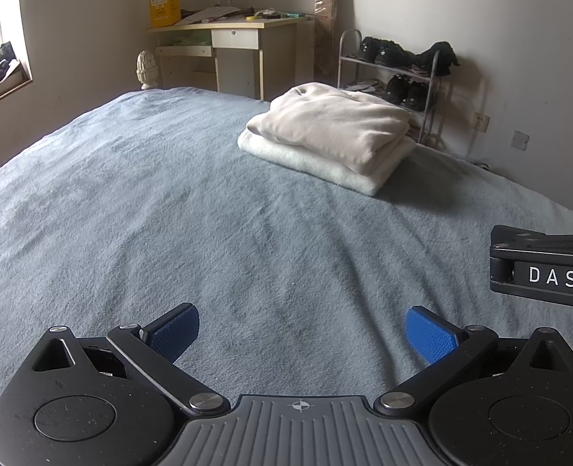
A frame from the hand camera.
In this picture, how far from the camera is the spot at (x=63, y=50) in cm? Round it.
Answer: 113
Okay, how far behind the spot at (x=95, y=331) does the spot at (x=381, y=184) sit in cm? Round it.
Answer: 18
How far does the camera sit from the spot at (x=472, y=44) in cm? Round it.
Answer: 109
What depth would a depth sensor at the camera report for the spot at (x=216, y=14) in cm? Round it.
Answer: 136
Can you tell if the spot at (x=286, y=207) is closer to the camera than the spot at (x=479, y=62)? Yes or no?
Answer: yes
